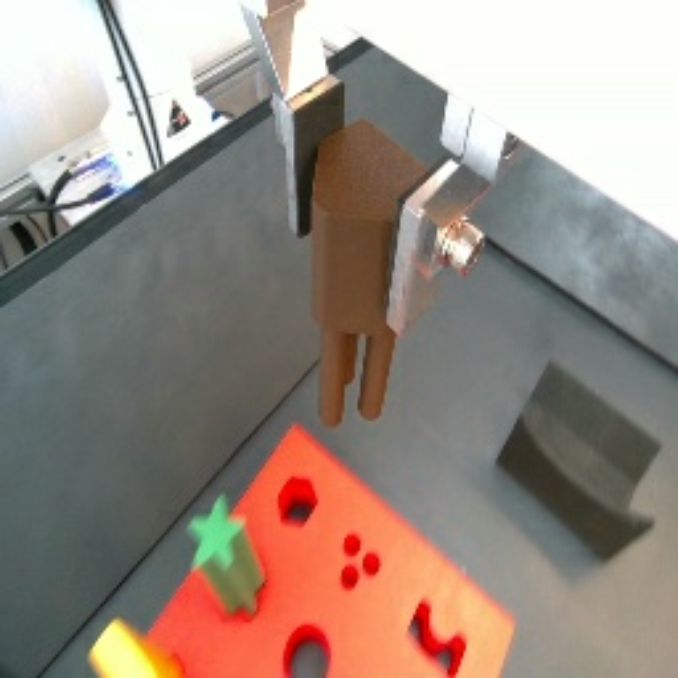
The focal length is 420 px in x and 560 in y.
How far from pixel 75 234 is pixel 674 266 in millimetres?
658

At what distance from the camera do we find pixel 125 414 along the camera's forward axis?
1.265 ft

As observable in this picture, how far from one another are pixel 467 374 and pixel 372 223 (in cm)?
41.2

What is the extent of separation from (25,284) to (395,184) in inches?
13.82

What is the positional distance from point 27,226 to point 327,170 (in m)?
0.83

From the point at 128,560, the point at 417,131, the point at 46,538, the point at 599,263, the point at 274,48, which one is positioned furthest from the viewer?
the point at 417,131

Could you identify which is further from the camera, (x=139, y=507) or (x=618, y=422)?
(x=618, y=422)

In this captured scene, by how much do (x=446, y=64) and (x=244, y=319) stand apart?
386 mm

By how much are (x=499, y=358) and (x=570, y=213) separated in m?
0.19

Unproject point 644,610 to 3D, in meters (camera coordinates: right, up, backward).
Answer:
(0.288, -0.185, -0.377)

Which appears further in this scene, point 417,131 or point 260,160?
point 417,131

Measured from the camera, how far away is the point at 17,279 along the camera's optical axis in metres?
0.35

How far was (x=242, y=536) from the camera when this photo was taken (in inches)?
10.52

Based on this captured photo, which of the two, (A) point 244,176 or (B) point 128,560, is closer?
(B) point 128,560

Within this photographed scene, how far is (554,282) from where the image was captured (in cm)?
55.3

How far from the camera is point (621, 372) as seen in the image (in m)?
0.50

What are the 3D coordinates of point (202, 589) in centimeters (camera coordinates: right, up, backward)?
(-10.6, -15.3, -34.0)

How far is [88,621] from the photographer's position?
374 millimetres

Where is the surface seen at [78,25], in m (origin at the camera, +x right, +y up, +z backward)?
(-0.467, 0.439, -0.759)

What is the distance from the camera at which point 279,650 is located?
0.32 m

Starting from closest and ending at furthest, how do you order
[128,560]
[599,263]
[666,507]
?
[128,560]
[666,507]
[599,263]

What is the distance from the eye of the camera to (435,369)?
19.80 inches

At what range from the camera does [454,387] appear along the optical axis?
491 mm
